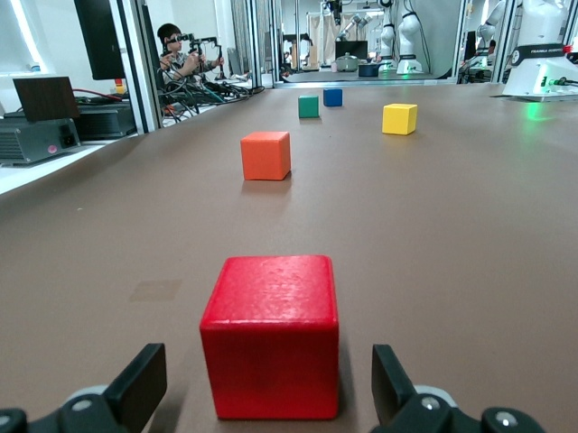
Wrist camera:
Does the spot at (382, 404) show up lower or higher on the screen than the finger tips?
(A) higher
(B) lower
B

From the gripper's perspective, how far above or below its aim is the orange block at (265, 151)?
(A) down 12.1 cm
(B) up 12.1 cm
B

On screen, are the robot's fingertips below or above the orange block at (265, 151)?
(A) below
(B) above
A

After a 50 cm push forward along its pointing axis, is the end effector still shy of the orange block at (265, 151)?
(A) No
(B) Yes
A

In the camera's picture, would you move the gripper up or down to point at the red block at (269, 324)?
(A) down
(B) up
B

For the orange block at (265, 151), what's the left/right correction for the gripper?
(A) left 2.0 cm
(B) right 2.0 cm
A

